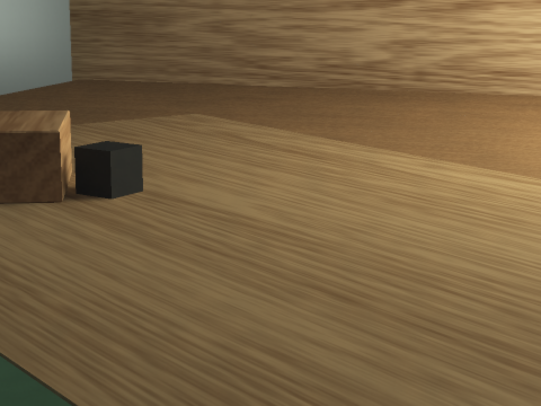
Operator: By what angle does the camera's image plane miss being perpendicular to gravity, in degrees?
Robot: ~78 degrees
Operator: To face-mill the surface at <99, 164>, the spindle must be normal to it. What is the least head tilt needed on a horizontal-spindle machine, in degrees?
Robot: ~0 degrees
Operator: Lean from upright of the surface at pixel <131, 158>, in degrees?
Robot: ~0 degrees
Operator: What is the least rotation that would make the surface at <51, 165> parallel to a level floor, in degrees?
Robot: ~90 degrees
